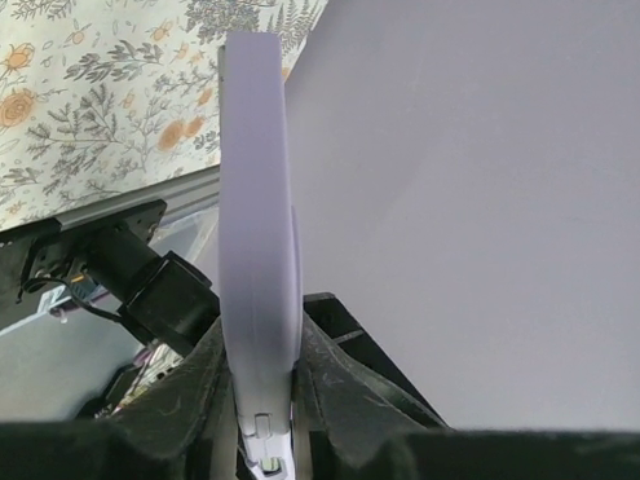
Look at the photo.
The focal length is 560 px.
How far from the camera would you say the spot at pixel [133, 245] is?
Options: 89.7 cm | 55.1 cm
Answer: 55.1 cm
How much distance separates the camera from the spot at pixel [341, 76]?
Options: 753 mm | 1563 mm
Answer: 753 mm
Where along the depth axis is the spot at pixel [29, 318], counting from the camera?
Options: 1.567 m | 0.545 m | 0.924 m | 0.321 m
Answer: 0.545 m
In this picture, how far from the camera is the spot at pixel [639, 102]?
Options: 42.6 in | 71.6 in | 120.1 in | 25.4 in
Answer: 25.4 in
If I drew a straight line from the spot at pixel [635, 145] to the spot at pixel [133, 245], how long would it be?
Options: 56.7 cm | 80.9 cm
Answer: 56.7 cm
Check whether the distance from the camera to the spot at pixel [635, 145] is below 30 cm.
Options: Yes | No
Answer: No
